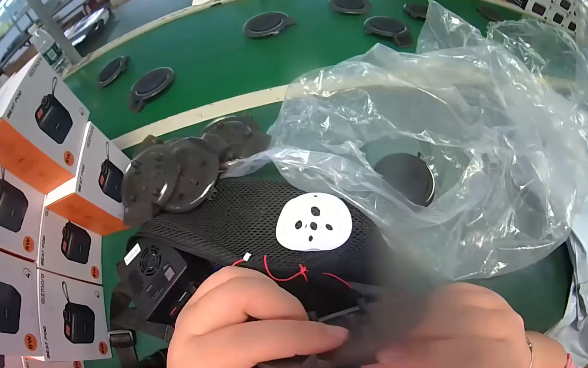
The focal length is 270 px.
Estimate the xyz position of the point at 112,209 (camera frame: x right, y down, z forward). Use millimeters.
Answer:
(-209, 25, 253)

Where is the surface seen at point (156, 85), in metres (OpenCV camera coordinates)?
(-0.245, -0.181, 0.406)

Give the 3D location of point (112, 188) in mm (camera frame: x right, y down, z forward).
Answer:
(-219, 2, 264)

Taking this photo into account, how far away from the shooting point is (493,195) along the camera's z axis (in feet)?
0.771

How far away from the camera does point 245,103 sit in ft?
1.151

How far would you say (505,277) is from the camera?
0.221 metres

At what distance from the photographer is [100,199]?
23.3 centimetres

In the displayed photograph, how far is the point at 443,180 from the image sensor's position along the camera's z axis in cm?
28.0

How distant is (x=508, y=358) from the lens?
69 millimetres

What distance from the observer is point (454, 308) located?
0.316 ft

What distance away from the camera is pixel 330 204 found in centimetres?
23.2

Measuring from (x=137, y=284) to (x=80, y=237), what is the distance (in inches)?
5.19

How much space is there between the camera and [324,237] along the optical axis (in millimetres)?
217

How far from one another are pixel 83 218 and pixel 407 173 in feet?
1.194
